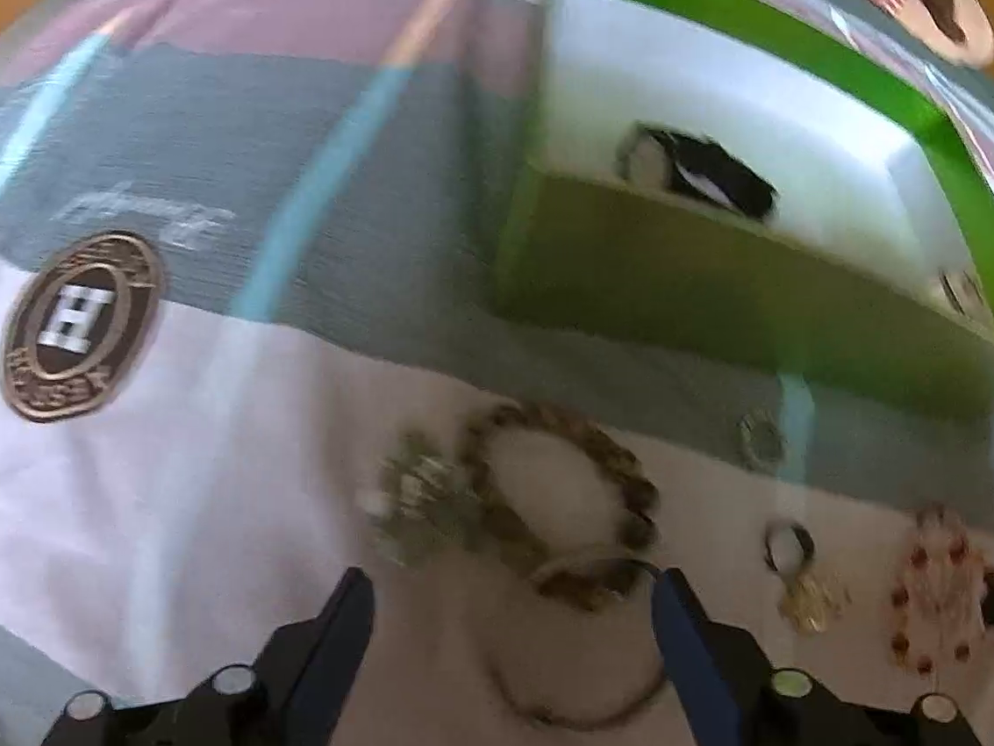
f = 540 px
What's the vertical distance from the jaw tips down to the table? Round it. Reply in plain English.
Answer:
The drop is 2 cm.
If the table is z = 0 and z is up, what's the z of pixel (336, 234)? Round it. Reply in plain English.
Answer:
It's 0 cm up.
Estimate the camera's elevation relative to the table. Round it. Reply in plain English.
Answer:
The camera is at 15 cm.
